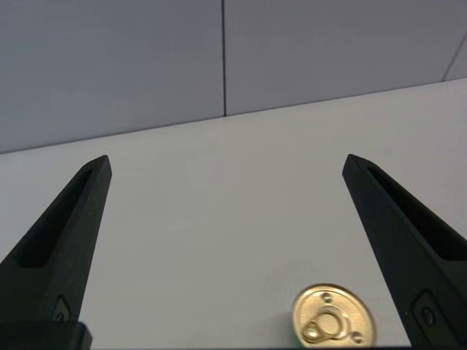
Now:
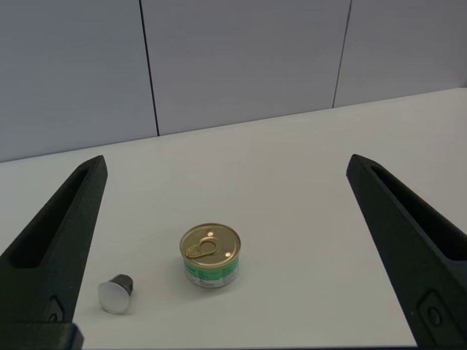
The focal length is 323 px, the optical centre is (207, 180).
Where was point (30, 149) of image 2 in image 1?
[76, 131]
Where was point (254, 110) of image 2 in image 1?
[345, 86]
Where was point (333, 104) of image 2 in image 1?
[444, 78]
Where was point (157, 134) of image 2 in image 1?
[224, 114]
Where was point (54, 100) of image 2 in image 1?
[104, 75]
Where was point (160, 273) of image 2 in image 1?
[259, 339]
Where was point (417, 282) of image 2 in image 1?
on the gripper
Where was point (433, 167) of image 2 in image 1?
out of view
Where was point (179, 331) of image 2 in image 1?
out of view
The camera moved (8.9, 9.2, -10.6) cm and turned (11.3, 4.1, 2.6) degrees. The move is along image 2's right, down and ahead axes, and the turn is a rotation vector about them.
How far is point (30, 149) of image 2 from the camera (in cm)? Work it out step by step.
Same point in image 1: (76, 131)
Lens distortion: small
Without the rotation = (76, 131) rotated by (-11.3, -4.1, -2.6) degrees = (49, 201)
Disparity in y = 201 − 149 = 52 px
Pixels from centre = 201 − 180 = 21 px
Depth = (focal length × move down − pixels from centre × move ahead) ÷ disparity = (323 × 9.2 − 21 × (-10.6)) ÷ 52 = (2971.6 − (-222.6)) ÷ 52 = 3194.2 ÷ 52 = 61.4 cm
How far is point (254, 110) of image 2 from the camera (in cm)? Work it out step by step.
Same point in image 1: (345, 86)
Lens distortion: small
Without the rotation = (345, 86) rotated by (-11.3, -4.1, -2.6) degrees = (311, 149)
Disparity in x = 311 − 254 = 57 px
Pixels from centre = 311 − 207 = 104 px
Depth = (focal length × move right − pixels from centre × move ahead) ÷ disparity = (323 × 8.9 − 104 × (-10.6)) ÷ 57 = (2874.7 − (-1102.4)) ÷ 57 = 3977.1 ÷ 57 = 69.8 cm
